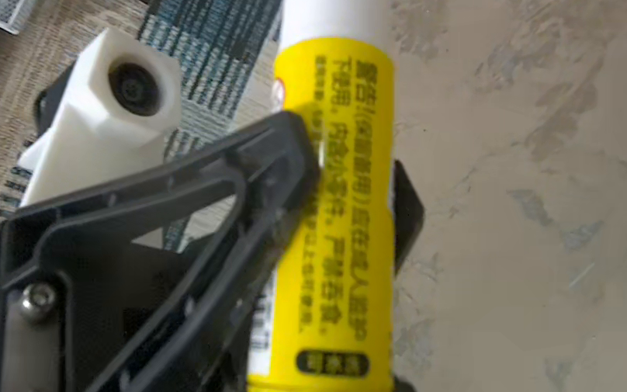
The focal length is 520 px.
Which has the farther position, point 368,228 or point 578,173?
point 578,173

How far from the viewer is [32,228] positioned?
0.400ft

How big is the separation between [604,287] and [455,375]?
11.4 cm

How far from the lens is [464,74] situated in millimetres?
440

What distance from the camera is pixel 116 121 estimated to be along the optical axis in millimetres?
169

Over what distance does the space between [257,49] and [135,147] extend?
0.499 metres

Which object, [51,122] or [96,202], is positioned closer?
[96,202]

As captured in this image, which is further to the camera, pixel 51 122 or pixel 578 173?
pixel 578 173

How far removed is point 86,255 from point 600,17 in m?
0.343

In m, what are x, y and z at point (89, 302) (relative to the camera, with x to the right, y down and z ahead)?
(-0.048, 0.020, 0.117)

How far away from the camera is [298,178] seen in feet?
0.278

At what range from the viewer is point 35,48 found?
0.556 m

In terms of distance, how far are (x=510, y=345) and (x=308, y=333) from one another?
274 mm

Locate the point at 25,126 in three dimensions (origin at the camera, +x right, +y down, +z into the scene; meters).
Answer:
(-0.313, -0.073, 0.568)

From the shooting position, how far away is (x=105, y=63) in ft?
0.557

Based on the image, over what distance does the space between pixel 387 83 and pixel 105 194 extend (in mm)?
63

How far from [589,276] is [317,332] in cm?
25.7

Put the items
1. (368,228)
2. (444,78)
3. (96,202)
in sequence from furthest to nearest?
(444,78), (96,202), (368,228)

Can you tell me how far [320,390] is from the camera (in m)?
0.083

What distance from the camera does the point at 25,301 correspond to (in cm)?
10.9

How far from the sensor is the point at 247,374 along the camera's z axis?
0.092 meters

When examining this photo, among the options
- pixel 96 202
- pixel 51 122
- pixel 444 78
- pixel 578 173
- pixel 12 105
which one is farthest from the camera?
pixel 12 105

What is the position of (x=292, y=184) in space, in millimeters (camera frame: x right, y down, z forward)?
(-3, -2, 85)
